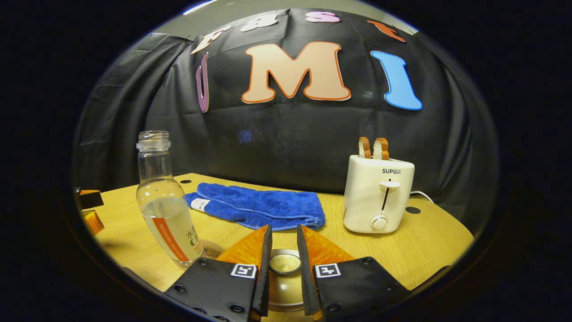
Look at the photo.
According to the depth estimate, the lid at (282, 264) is 3.3 inches from the camera.
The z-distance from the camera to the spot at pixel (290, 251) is 4.0 inches.
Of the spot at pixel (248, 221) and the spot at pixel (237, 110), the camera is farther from the spot at pixel (237, 110).
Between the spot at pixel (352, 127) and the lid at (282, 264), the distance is 17.1 inches.
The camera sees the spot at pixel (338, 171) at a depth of 17.6 inches.
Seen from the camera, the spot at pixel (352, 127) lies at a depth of 15.6 inches.
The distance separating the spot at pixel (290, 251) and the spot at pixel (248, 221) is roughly 7.7 inches.
